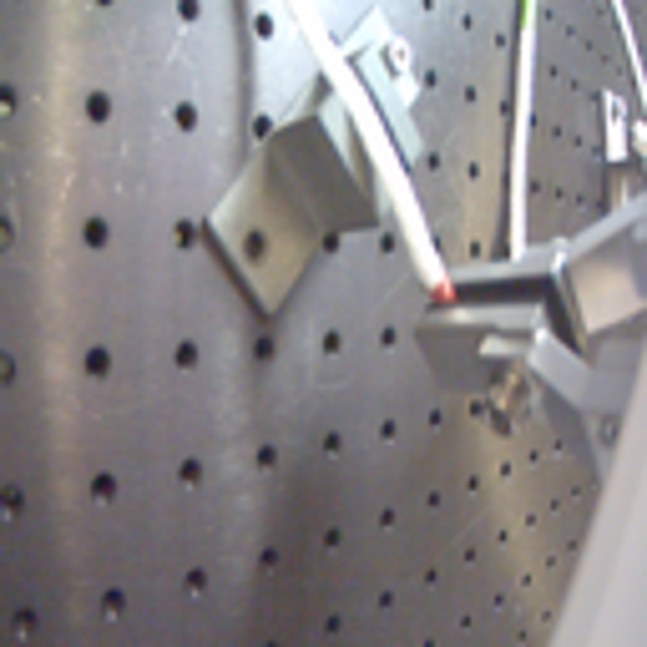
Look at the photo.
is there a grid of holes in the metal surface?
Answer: Yes, rows of round holes.
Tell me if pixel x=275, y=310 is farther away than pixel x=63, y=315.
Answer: Yes
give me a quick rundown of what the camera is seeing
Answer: A grey metal surface with rows of round holes fills most of the view. An angled metal piece sits near the upper middle, with more metal hardware on the right. Thin white cable-like lines come down from the top, and the image is fairly blurry.
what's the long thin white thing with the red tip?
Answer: Looks like a cable or thin tube.
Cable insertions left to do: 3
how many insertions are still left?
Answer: 3 insertions
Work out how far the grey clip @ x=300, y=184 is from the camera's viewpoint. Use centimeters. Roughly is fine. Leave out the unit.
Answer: 15
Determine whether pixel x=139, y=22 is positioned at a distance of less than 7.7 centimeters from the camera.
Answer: No
